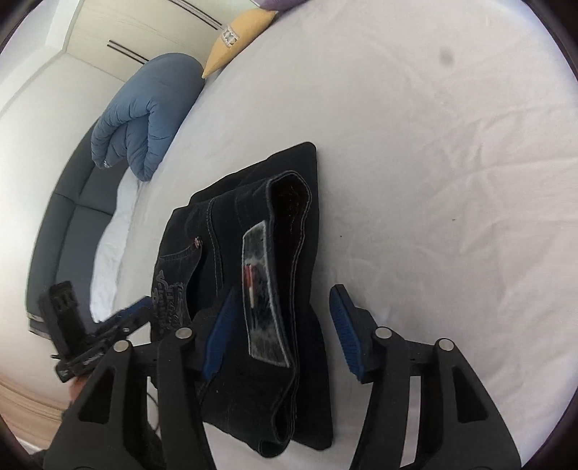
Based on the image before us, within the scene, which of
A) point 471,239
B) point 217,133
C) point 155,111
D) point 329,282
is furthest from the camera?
point 155,111

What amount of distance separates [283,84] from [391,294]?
40.3 centimetres

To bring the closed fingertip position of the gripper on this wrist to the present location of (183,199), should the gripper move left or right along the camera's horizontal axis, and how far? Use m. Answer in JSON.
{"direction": "left", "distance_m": 0.231}

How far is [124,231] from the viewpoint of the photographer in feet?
3.463

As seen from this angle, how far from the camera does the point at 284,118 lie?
30.3 cm

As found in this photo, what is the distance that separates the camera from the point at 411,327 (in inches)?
4.78

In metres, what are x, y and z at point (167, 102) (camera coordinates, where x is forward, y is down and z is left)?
(0.732, -0.587, 0.515)

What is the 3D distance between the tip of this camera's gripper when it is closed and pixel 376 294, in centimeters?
6.6

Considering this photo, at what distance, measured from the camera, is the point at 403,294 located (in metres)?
0.133

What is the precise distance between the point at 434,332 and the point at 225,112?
0.604 m

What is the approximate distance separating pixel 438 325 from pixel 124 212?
4.988 ft

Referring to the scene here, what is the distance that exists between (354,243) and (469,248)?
3.56 inches

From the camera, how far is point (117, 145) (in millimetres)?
806

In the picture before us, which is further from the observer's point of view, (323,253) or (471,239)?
(323,253)

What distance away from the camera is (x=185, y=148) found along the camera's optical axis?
0.628 metres

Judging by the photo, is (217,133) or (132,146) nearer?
(217,133)

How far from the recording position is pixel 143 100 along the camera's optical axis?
64.9cm

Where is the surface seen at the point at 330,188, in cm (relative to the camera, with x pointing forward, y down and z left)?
(20.3, -4.7, -4.2)

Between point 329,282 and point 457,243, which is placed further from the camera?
point 329,282

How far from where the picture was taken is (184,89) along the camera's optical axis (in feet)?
2.812

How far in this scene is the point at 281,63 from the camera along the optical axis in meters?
0.402

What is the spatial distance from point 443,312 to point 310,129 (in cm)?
24.3

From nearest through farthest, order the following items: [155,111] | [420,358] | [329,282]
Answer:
[420,358]
[329,282]
[155,111]

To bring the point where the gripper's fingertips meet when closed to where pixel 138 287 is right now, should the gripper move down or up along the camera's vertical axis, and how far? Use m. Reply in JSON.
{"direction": "down", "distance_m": 0.107}

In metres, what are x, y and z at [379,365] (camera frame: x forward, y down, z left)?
(0.071, 0.050, -0.037)

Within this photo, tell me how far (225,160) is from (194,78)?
3.435 feet

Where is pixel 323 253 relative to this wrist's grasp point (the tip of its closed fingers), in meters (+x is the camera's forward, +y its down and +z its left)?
(0.055, -0.024, -0.030)
